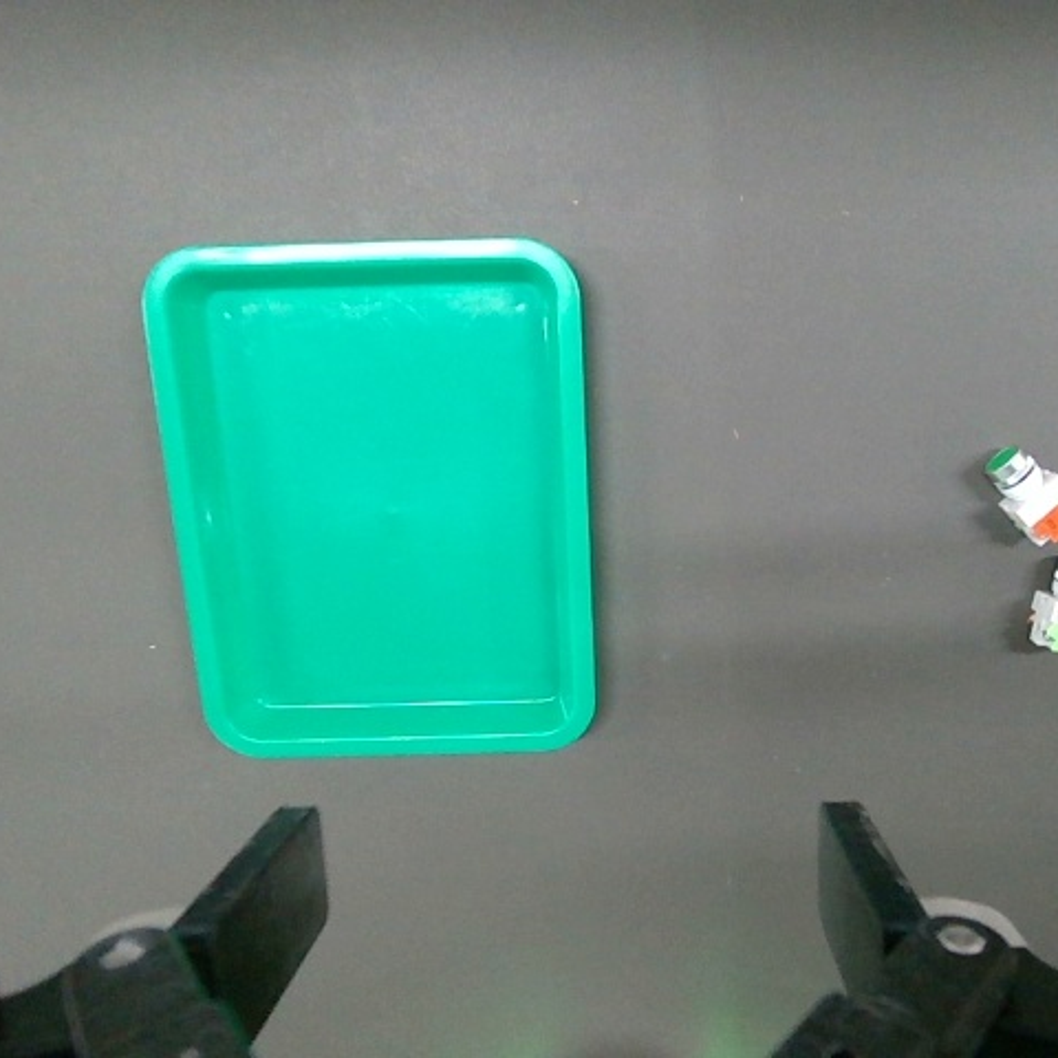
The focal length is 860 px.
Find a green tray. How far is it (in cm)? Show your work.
Pixel: (369, 402)
Opposite edges: (360, 246), (379, 753)
Apparent span = √((379 − 360)² + (753 − 246)²) = 507 px
Physical span ≈ 32.9 cm
Distance from the camera = focal length × physical span ÷ apparent span = 860 × 32.9 ÷ 507 = 55.8 cm
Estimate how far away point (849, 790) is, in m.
0.624
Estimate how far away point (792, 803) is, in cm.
62.6
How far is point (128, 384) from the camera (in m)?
0.549
